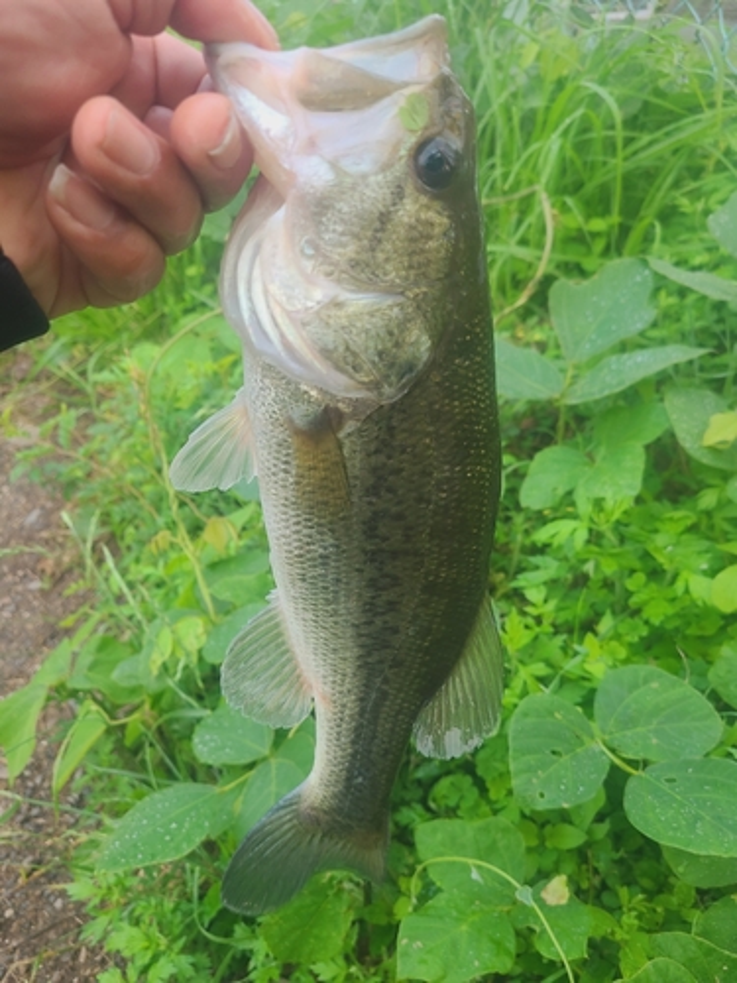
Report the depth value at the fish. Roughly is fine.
39 cm
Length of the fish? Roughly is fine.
29 cm
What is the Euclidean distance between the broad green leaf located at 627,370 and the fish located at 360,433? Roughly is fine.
21 cm
